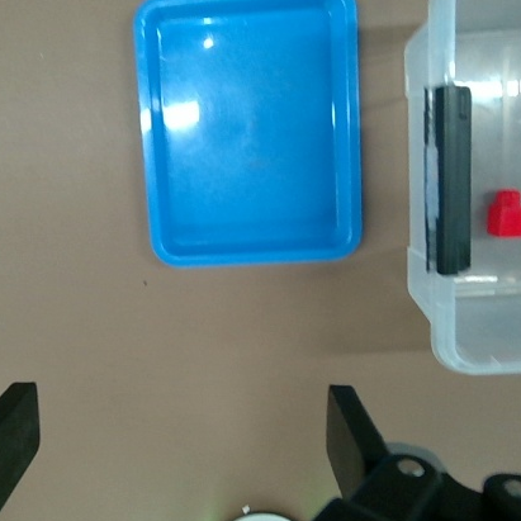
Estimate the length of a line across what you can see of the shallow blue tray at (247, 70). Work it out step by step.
Actual size ≈ 26.7 cm
Opposite edges: (142, 131), (359, 118)
Size in the image = √((359 - 142)² + (131 - 118)²) = 217 px
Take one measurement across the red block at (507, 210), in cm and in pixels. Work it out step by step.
Actual size ≈ 5.9 cm
Opposite edges: (507, 189), (507, 237)
Size in the image = 237 - 189 = 48 px
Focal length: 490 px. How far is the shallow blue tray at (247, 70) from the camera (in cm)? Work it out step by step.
Depth = focal length · actual size / size in the image = 490 · 26.7 / 217 = 60.3 cm
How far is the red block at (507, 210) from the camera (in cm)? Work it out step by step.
Depth = focal length · actual size / size in the image = 490 · 5.9 / 48 = 60.2 cm
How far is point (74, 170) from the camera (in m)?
0.646
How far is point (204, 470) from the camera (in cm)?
70.2
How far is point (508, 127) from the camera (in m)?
0.604
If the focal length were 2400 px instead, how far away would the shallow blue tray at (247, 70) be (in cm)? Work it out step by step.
Depth = focal length · actual size / size in the image = 2400 · 26.7 / 217 = 295.3 cm
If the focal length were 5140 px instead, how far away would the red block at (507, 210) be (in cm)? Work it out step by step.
Depth = focal length · actual size / size in the image = 5140 · 5.9 / 48 = 631.8 cm
